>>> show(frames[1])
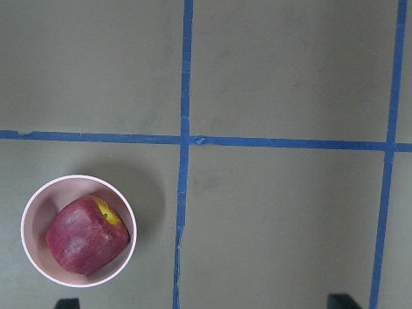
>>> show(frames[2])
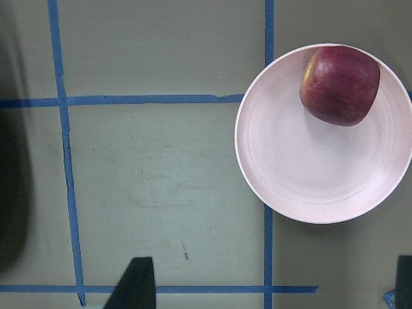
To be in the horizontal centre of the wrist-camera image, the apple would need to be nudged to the left.
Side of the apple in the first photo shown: left.
